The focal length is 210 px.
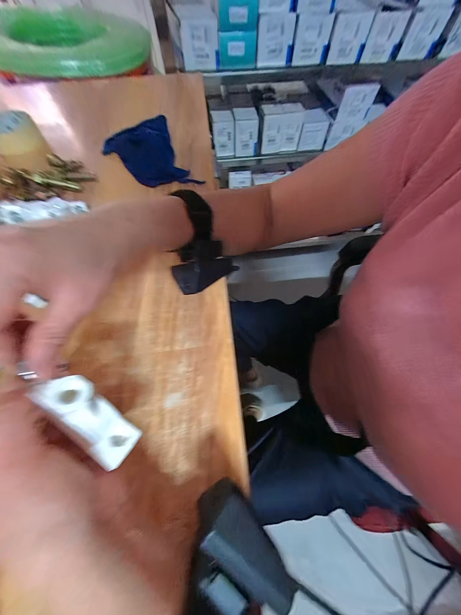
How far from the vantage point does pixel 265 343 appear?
1.753 feet

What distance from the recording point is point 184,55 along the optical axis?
1.832 ft

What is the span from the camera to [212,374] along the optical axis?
20.9cm

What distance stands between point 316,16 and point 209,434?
899 mm

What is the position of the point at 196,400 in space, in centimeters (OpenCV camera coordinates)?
(-3.2, 8.6, 19.9)

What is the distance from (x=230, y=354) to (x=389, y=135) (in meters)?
0.228

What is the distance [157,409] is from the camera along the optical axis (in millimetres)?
197

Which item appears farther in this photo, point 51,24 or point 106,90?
point 51,24

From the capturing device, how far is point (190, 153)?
37.3 cm

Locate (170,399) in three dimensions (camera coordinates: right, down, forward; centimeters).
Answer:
(-5.6, 8.6, 20.0)

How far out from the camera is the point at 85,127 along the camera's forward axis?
659mm

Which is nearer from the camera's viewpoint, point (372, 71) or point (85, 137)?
point (372, 71)

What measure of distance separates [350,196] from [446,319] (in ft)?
0.501

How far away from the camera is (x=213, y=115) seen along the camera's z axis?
67.5cm

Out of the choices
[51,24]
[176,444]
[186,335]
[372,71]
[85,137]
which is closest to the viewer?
[176,444]

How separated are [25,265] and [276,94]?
2.947ft

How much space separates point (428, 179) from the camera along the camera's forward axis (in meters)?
0.159

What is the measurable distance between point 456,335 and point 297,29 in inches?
30.96

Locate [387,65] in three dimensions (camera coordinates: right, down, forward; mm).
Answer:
(432, -664, 587)

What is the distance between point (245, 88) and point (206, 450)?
3.424 ft

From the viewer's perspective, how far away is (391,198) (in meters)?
0.186

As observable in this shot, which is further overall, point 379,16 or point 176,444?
point 379,16

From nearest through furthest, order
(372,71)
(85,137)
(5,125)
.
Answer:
1. (5,125)
2. (372,71)
3. (85,137)
